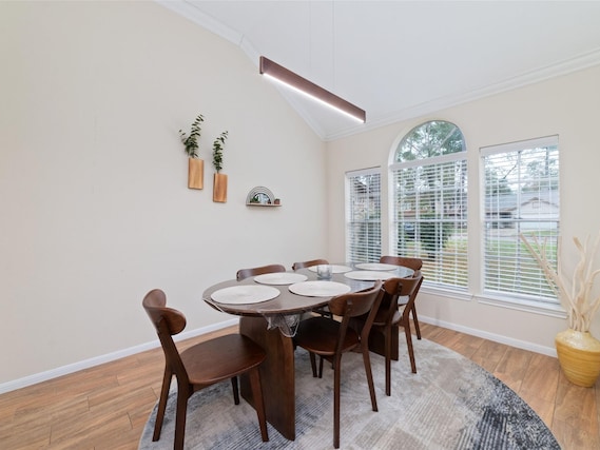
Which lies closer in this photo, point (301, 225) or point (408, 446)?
point (408, 446)

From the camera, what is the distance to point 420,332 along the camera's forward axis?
122 inches

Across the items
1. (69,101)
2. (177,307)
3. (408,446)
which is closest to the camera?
(408,446)

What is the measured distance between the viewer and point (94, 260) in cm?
255

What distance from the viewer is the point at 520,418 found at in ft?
5.71

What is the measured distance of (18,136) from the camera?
87.0 inches

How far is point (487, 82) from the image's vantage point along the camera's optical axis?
2.91 m

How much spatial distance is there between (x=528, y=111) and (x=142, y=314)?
446cm

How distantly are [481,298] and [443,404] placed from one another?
1.60 m

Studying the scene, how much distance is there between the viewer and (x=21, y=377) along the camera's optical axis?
2.21m

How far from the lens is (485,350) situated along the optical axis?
8.85 ft

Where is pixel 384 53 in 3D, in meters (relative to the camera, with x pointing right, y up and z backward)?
(0.97, 1.97, -3.07)

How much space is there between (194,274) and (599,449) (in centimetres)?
346

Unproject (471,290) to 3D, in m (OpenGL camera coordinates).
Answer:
(2.01, -0.76, -3.12)

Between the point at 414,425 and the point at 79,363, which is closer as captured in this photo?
the point at 414,425

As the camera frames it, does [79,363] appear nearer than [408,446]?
No

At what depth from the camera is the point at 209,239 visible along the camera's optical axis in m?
3.32

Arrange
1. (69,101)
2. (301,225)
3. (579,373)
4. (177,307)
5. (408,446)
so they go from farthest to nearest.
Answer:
(301,225)
(177,307)
(69,101)
(579,373)
(408,446)

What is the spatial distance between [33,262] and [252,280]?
6.02 ft

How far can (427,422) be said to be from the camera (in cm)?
173

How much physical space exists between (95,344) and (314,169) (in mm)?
3603

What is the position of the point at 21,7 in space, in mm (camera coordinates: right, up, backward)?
(-2251, 1759, -2216)

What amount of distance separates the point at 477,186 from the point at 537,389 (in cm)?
200
